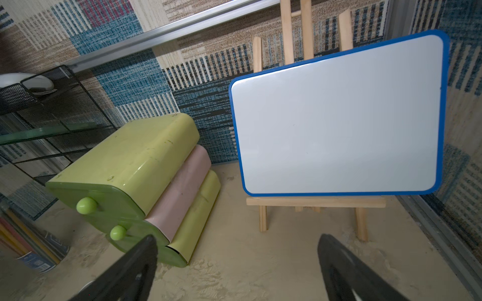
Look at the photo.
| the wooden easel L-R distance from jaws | right by 19.2 centimeters |
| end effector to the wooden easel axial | 14.6 centimeters |
